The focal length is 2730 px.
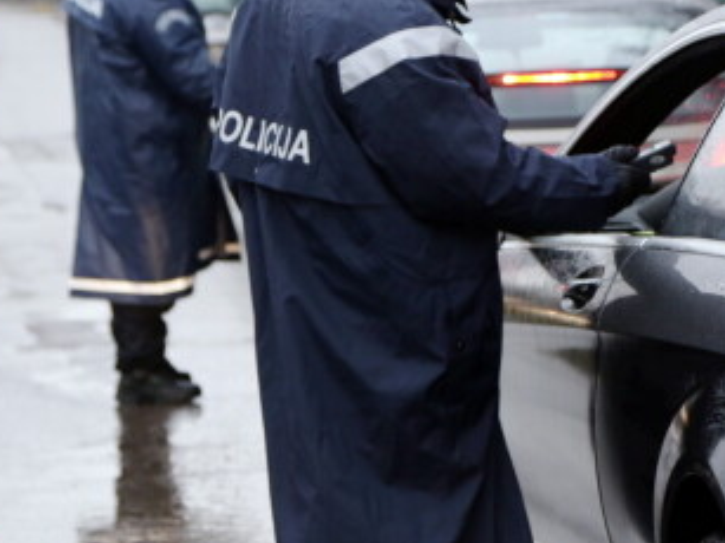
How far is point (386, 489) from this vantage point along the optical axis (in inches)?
189

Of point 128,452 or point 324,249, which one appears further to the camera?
point 128,452

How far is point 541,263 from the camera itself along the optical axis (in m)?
5.49

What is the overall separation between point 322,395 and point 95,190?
18.7 feet

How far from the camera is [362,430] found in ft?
15.7

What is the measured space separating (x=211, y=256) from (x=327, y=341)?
19.2 ft

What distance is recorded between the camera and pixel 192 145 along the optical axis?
34.3 ft

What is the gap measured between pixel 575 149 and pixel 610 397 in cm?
105

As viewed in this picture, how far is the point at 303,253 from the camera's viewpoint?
15.9 feet

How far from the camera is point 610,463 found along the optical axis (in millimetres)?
4764

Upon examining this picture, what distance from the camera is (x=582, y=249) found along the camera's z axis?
17.2 feet

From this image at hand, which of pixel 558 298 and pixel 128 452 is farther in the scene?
pixel 128 452

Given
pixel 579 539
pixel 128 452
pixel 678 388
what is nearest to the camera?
pixel 678 388

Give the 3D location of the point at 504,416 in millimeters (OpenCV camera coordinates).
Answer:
(300, 307, 5766)

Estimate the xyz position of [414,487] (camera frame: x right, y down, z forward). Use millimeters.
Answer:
(92, 381, 4800)

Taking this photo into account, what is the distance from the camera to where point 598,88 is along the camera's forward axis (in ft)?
37.3

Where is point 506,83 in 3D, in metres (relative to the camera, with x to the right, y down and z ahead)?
(0.60, -0.79, 11.41)

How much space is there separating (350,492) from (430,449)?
0.52 feet

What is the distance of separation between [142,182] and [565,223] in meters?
5.66

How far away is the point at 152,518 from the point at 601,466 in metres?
3.48

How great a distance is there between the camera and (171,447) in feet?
30.7

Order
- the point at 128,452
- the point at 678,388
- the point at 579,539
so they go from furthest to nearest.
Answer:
the point at 128,452 → the point at 579,539 → the point at 678,388

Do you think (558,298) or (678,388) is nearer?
(678,388)
